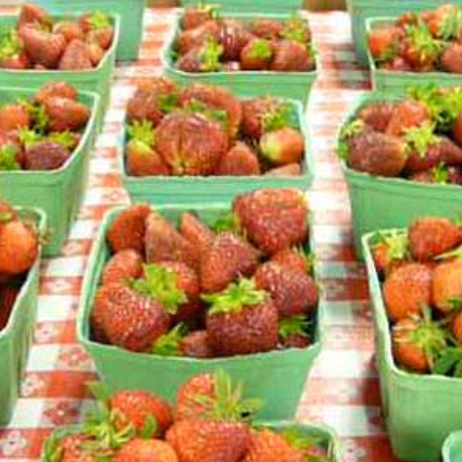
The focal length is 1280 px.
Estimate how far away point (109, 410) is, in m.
0.558
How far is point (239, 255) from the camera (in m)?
0.638
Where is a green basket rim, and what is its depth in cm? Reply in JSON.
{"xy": [172, 360], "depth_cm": 60.0}
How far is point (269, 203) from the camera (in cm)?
67.5
